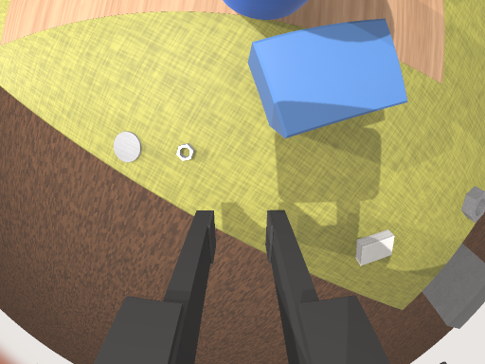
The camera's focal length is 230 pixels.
Which ways, and how much each, should the gripper shift so its fingertips land on the nut at x=182, y=155?
Options: 37 millimetres right, 34 millimetres up, 31 millimetres forward | 37 millimetres left, 34 millimetres up, 31 millimetres forward | 37 millimetres right, 34 millimetres down, 31 millimetres forward | 37 millimetres left, 34 millimetres down, 31 millimetres forward
37 millimetres left, 34 millimetres up, 31 millimetres forward
How much farther forward along the approach axis is the spot at x=313, y=259 than the fingertips?
Options: 35 millimetres | 76 millimetres
35 millimetres
How far should you strafe to line up with the coin at x=127, y=146?
Options: 76 millimetres right | 76 millimetres left
76 millimetres left
Can you tell me the distance from the gripper's fingers to the block at x=326, y=75?
Options: 88 millimetres | 128 millimetres
88 millimetres
Estimate the distance from the fingertips to the block at x=374, y=247.
Options: 57 millimetres | 119 millimetres | 246 millimetres
119 millimetres
10 millimetres forward along the gripper axis — would that still leave it short of the nut at x=472, y=204?
Options: No | Yes
Yes
how much distance between gripper fingers and the spot at x=276, y=19
Options: 51 millimetres | 32 millimetres | 81 millimetres | 128 millimetres
128 millimetres
